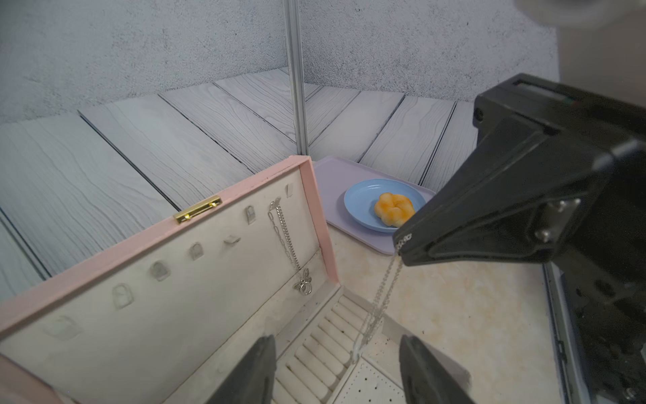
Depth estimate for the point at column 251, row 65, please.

Around 59.8 cm.

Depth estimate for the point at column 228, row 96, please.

Around 55.2 cm.

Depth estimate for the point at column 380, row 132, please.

Around 66.9 cm.

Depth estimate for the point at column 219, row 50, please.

Around 52.7 cm.

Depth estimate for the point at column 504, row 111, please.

Around 11.0 cm.

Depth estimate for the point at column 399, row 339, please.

Around 31.5 cm.

